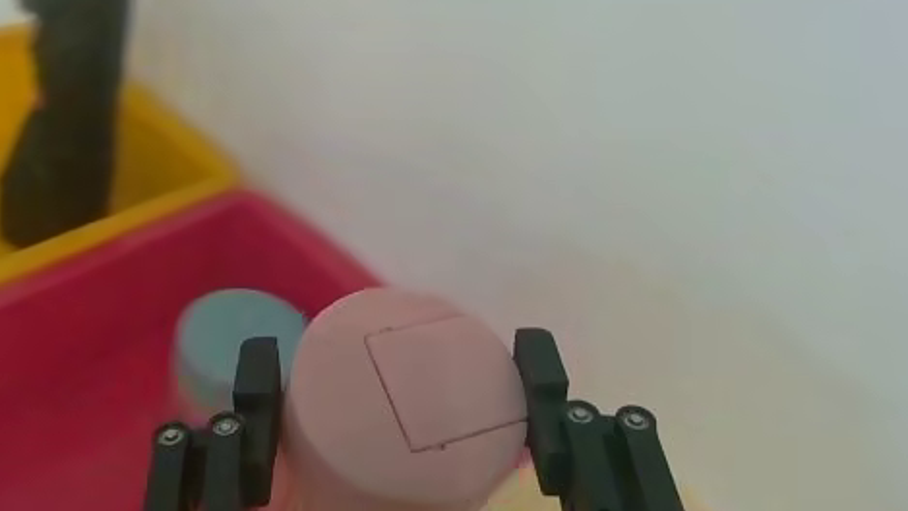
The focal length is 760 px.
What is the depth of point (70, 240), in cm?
31.3
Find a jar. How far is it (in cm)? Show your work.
Position in the image: (393, 424)
Opposite edges: (284, 419), (522, 389)
Size in pixels = √((522 - 284)² + (419 - 389)²) = 240 px
True size ≈ 5.1 cm
Depth = focal length · true size / size in pixels = 760 · 5.1 / 240 = 16.1 cm
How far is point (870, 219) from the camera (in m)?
0.219
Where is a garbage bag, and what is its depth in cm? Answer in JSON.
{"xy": [64, 86], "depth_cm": 33.6}
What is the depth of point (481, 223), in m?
0.311
